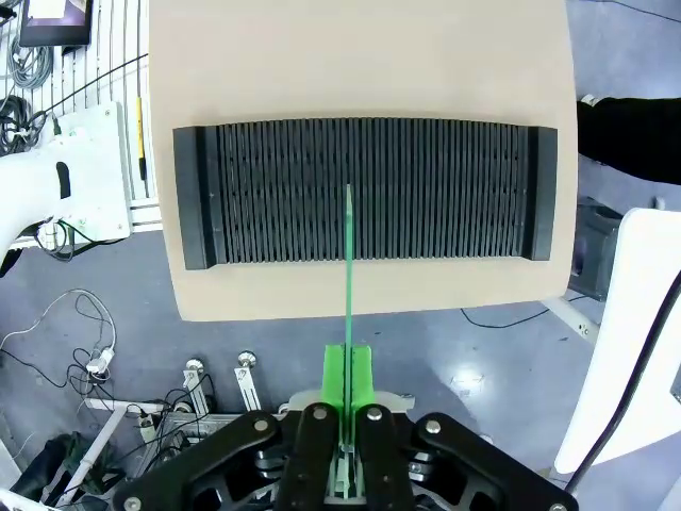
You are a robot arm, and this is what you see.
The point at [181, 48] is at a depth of 41.9 cm.
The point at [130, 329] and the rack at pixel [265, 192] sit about 144.4 cm from each other.
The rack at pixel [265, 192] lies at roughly 46.3 cm from the camera.
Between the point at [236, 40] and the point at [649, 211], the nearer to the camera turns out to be the point at [236, 40].
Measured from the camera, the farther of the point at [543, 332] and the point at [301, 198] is the point at [543, 332].
